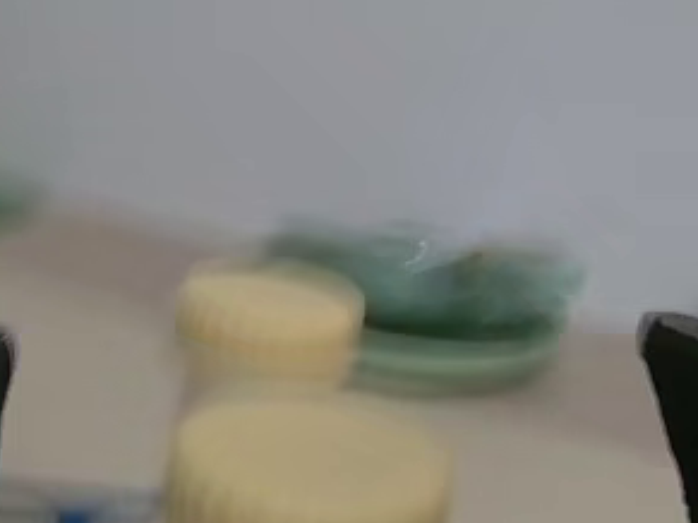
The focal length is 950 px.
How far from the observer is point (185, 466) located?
11.2 centimetres

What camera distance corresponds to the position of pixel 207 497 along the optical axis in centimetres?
10.9

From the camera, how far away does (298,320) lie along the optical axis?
6.47 inches

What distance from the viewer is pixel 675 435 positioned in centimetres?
9.6
